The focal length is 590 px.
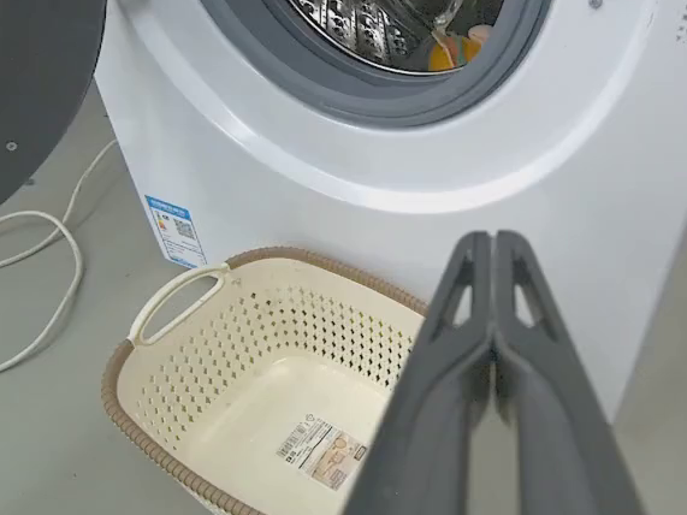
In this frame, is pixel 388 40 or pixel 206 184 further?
pixel 388 40

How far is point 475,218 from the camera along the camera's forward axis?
19.95 inches

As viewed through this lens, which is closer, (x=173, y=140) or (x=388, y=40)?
(x=173, y=140)

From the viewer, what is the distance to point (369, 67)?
1.940 ft

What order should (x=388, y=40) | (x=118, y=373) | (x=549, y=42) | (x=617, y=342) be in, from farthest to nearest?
(x=388, y=40), (x=118, y=373), (x=617, y=342), (x=549, y=42)

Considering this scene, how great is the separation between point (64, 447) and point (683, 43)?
0.706 m

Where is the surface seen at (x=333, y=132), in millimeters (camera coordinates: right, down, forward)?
(-9, -117, 566)

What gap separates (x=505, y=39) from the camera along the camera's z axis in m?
0.407

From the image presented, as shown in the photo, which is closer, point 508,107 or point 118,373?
point 508,107

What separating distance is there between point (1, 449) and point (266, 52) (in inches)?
19.90

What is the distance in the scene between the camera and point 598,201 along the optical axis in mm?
428

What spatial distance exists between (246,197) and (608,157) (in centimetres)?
40.0

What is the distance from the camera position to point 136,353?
0.599 m

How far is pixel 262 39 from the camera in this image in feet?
1.817

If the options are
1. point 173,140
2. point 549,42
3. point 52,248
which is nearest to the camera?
point 549,42

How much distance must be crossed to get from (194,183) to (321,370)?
0.846 feet

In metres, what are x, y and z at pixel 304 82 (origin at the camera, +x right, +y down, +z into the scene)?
(-0.034, -0.160, 0.550)

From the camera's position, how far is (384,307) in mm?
624

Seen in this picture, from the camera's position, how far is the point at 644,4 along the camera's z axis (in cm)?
33.5

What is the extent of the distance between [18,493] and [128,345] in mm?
216

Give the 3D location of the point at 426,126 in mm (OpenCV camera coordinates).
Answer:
(71, -113, 504)

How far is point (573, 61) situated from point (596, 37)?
2.4 cm

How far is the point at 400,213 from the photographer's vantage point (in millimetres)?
558
